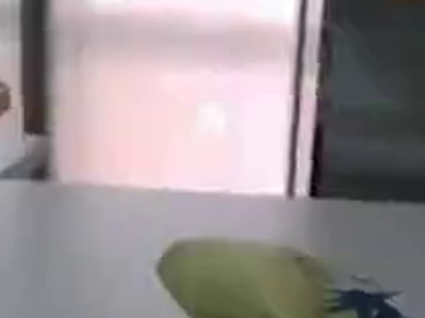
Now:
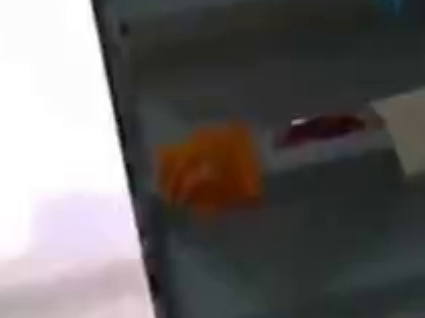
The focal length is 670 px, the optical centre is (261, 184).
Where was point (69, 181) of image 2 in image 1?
out of view
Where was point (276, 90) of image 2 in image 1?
out of view
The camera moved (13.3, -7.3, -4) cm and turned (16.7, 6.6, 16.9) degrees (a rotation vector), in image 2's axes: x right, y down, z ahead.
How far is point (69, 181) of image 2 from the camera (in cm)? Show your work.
Same point in image 1: out of view, so can't triangulate
Depth ≈ 175.7 cm
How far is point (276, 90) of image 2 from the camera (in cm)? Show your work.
Same point in image 1: out of view, so can't triangulate
Depth ≈ 164.9 cm
